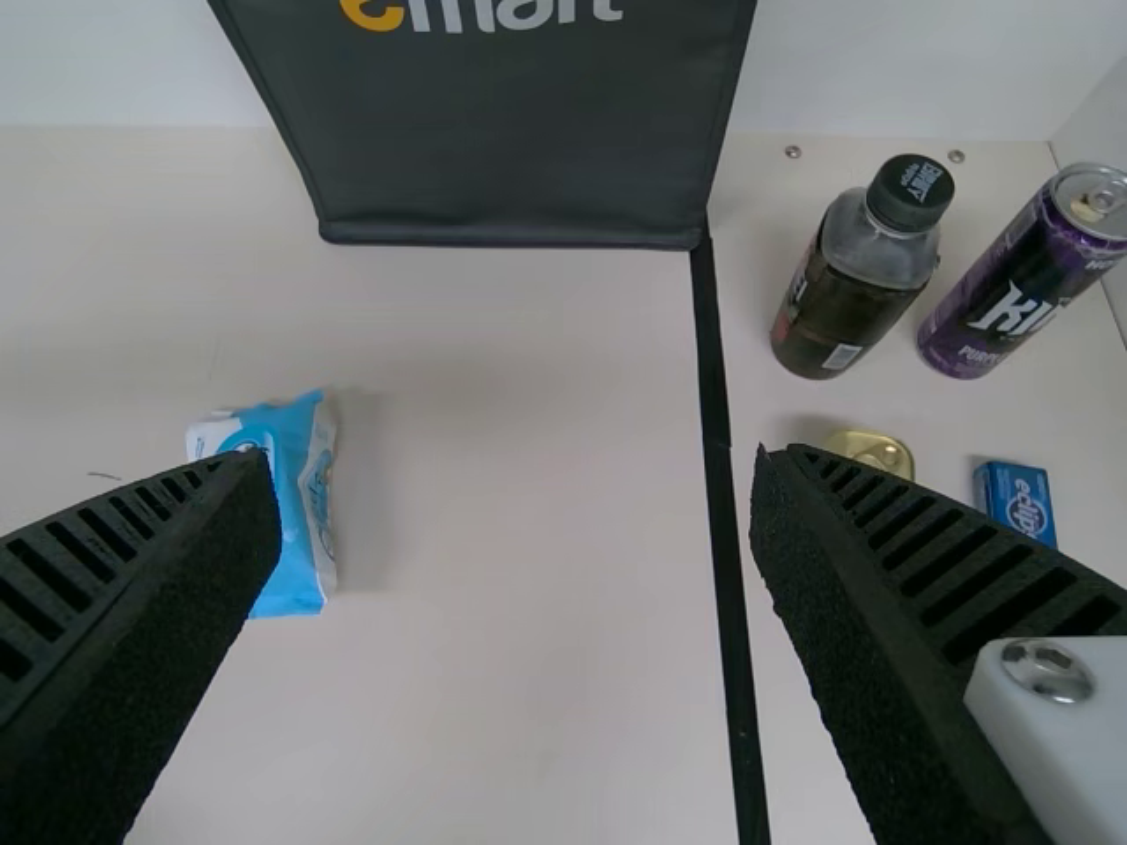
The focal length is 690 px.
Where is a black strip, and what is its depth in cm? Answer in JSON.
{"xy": [701, 264], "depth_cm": 54.0}
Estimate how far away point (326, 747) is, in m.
0.394
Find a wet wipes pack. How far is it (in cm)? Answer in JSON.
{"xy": [294, 432], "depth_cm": 42.4}
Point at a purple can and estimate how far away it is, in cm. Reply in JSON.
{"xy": [1066, 238], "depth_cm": 36.6}
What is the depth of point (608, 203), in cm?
50.9
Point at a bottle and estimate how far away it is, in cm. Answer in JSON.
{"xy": [870, 259], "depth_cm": 38.5}
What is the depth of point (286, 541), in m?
0.387
